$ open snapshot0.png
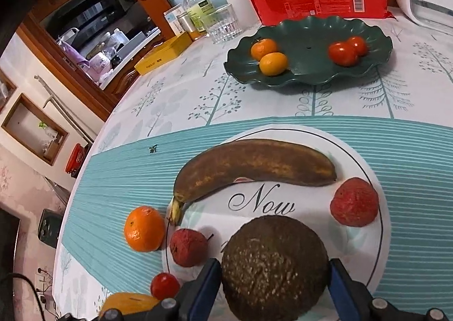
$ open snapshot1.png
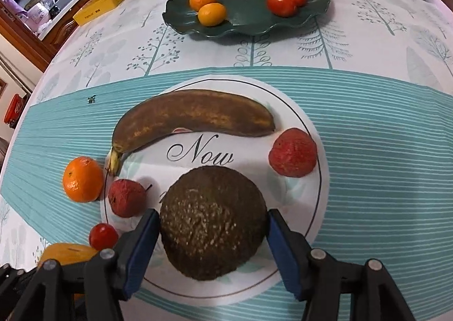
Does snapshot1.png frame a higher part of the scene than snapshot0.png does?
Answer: no
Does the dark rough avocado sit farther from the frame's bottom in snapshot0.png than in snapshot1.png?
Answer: no
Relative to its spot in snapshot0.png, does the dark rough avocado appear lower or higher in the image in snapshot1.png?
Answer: higher
